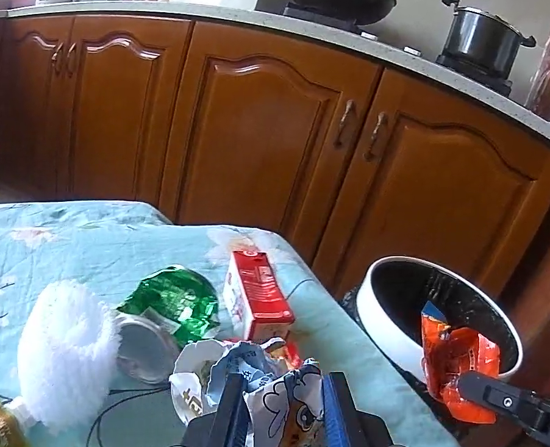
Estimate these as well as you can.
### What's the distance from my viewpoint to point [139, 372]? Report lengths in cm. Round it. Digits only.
23

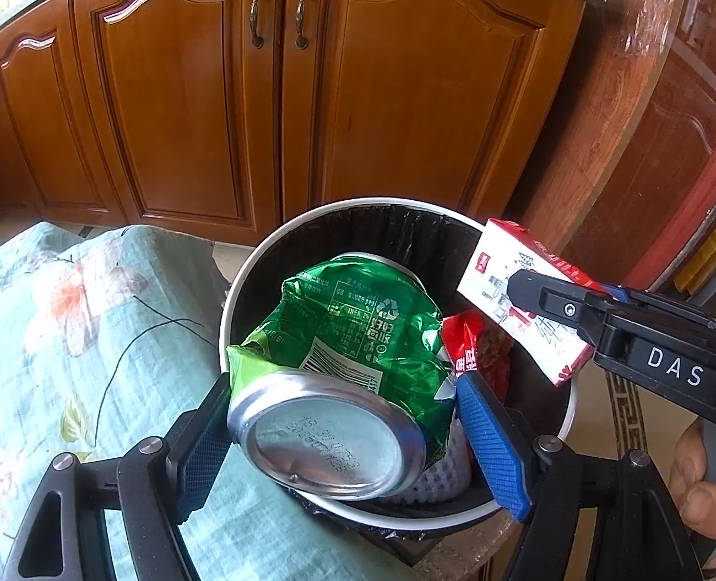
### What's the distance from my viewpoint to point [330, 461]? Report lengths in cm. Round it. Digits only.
10

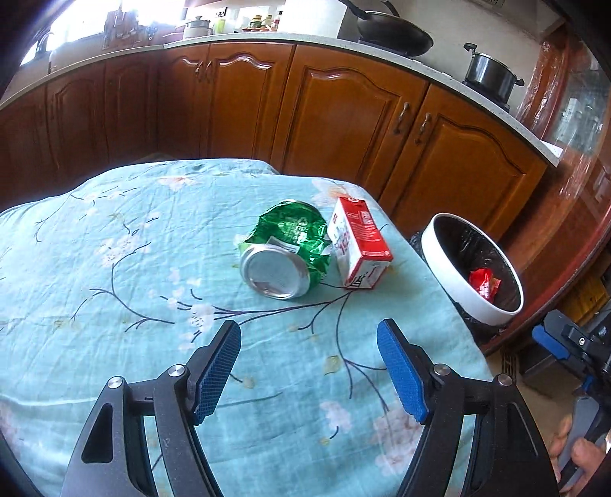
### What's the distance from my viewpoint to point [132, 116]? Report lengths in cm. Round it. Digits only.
83

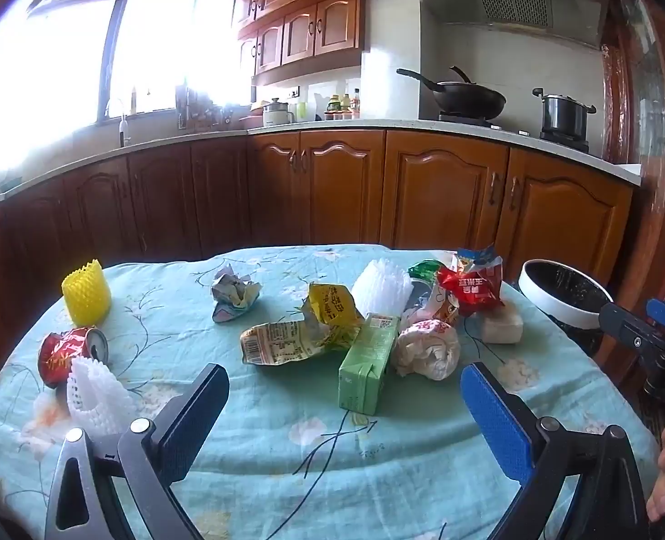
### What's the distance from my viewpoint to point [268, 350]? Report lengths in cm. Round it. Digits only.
30

